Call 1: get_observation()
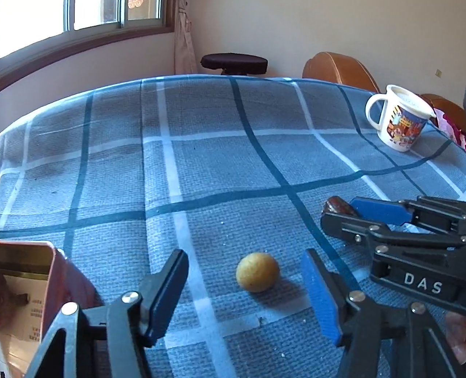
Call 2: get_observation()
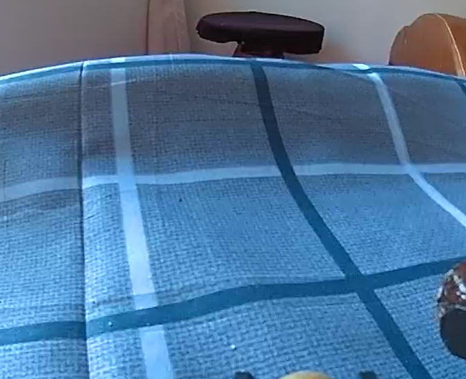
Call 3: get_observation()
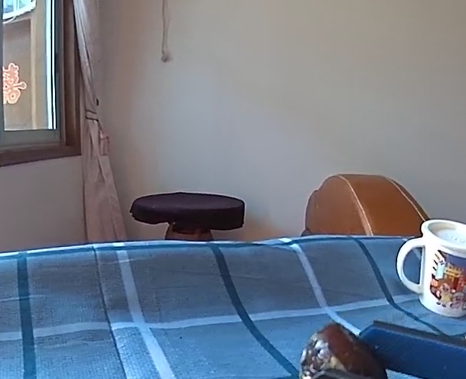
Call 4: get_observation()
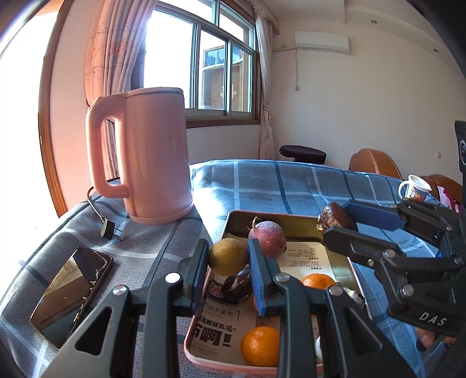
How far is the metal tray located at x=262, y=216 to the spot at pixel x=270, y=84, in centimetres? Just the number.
244.5

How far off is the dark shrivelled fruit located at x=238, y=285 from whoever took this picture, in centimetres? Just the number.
15.0

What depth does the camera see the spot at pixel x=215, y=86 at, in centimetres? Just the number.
153.0

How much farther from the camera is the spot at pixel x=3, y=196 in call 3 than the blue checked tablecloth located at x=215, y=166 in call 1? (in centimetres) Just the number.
139.8

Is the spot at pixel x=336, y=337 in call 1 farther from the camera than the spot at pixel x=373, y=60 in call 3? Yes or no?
No

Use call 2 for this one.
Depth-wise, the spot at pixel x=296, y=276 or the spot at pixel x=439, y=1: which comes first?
spot at pixel x=296, y=276

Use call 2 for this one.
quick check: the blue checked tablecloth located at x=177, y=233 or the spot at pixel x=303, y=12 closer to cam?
blue checked tablecloth located at x=177, y=233

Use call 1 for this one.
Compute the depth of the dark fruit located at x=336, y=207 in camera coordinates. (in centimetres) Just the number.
16.2

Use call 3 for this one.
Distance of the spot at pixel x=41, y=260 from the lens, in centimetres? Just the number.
38.7

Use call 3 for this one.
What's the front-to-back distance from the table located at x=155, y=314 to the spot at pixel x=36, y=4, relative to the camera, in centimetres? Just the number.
167.5

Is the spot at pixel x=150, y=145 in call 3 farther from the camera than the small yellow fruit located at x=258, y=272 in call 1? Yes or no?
Yes

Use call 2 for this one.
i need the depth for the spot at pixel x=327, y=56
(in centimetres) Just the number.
232.3

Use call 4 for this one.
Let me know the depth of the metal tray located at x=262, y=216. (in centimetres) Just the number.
24.3

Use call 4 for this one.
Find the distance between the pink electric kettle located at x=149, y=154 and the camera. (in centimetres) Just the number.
25.4

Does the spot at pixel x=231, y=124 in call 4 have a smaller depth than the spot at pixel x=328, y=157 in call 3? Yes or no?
Yes

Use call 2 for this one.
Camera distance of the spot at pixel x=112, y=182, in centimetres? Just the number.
25.2

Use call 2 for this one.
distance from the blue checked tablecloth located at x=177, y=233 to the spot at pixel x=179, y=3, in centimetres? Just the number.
223.9

